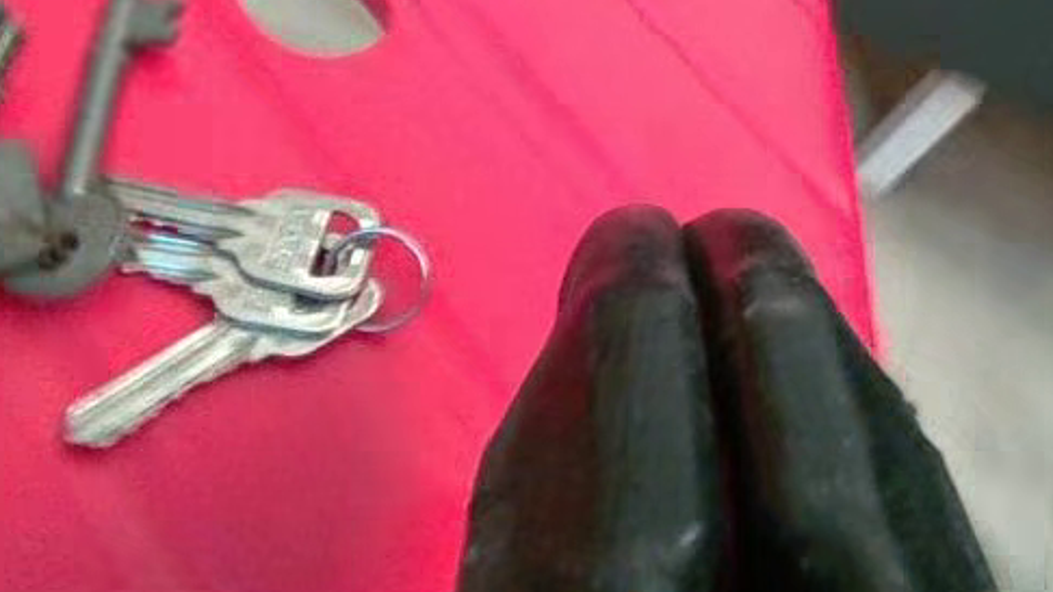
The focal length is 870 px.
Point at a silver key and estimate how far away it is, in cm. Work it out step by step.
Position in the image: (269, 235)
Edges: (124, 207), (370, 256)
Size in pixels = sqrt((370 - 124)^2 + (256 - 207)^2) = 251 px
True size ≈ 3.7 cm
Distance = focal length * true size / size in pixels = 870 * 3.7 / 251 = 12.8 cm
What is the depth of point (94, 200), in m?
0.127
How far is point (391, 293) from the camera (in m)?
0.147
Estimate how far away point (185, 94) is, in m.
0.151
